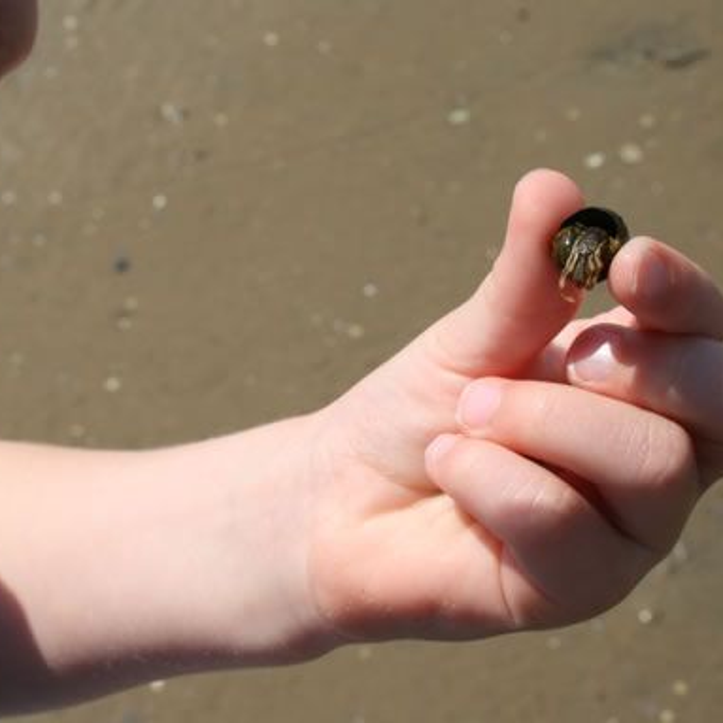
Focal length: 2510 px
How long is the snail shell seen at x=588, y=246, measured along its longest visible side, in millimetres? Just the number.
=> 19
What's the depth of the snail shell seen at x=588, y=246 in this frame, in millimetres? Just the number.
=> 495
